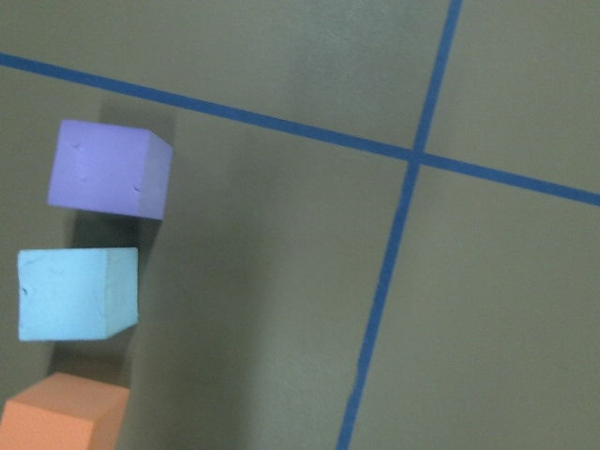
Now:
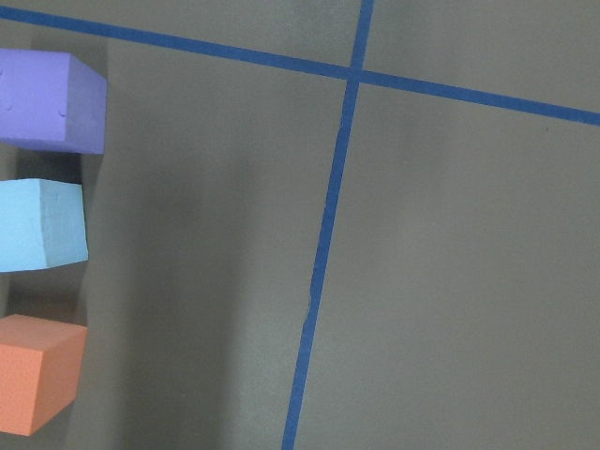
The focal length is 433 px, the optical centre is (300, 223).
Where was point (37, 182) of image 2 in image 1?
[105, 252]
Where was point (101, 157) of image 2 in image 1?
[160, 221]
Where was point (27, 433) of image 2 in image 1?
out of view
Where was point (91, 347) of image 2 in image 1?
[132, 410]
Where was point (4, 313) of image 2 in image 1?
[47, 371]
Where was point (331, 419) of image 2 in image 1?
out of view
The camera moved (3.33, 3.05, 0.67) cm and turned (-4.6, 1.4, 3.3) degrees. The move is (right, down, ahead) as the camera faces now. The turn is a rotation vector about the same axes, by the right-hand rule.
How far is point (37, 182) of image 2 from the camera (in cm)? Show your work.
Same point in image 1: (105, 252)
Lens distortion: small
Corrected for the turn = (105, 252) rotated by (4.6, -1.4, -3.3) degrees = (94, 229)
Shift in x = 94 - 37 = 57 px
Pixels from centre = 94 - 300 = -206 px
Depth = (focal length * move right - pixels from centre * move ahead) / shift = (433 * 3.33 - (-206) * 0.67) / 57 = (1441.89 - (-138.02)) / 57 = 1579.91 / 57 = 27.7 cm
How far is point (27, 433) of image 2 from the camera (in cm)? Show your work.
Same point in image 1: out of view, so can't triangulate
Estimated depth: about 28.9 cm
